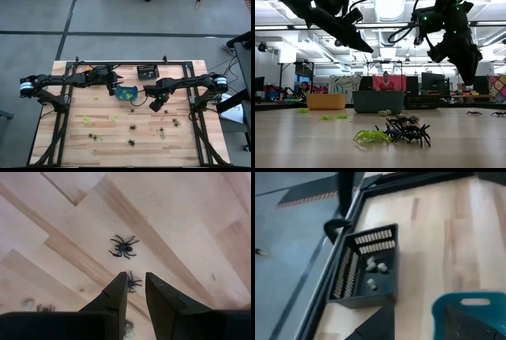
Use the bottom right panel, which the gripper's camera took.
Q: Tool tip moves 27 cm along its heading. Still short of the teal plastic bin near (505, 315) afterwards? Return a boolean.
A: False
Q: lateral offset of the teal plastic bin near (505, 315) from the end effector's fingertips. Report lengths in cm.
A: right by 12
